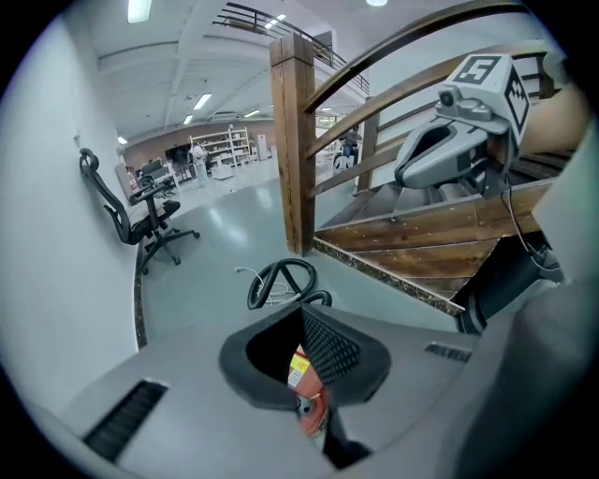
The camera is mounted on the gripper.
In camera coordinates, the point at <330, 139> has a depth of 0.540 metres.
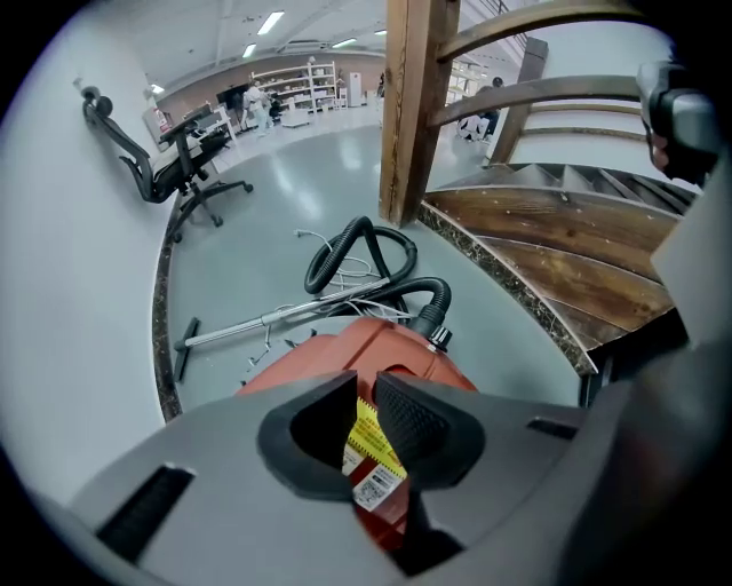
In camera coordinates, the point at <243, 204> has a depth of 0.966 metres.
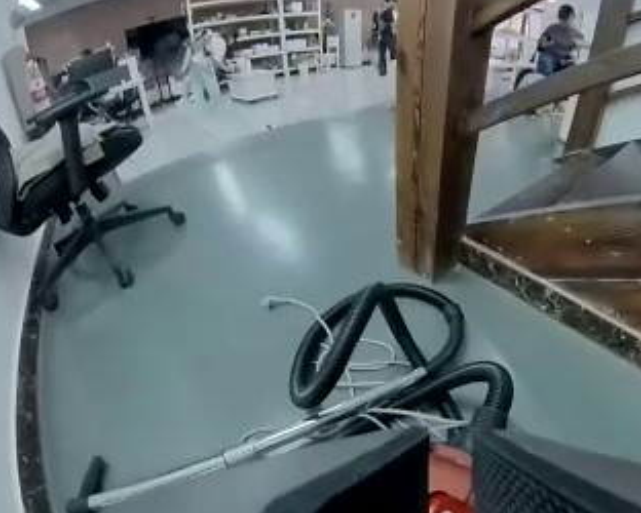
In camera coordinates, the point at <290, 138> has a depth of 2.363 metres.
